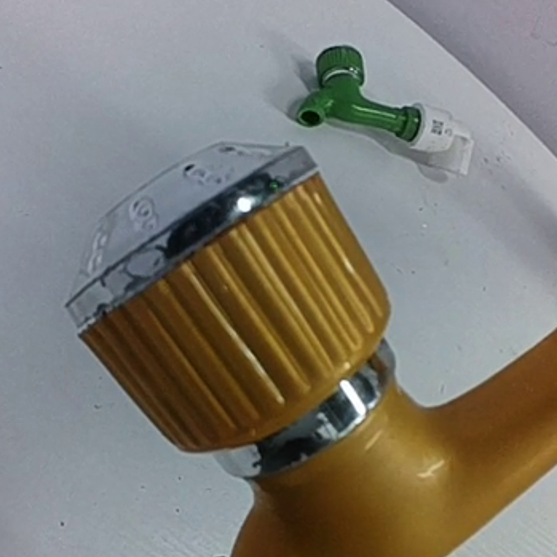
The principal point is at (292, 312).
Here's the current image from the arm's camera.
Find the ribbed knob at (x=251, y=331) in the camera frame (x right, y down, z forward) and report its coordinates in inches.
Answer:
(-0.2, 0.1, 2.3)
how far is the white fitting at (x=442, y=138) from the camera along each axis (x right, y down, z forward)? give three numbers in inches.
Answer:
(4.6, -5.4, 15.9)
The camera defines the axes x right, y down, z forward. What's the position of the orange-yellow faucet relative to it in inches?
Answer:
(-0.3, -0.1, 2.2)
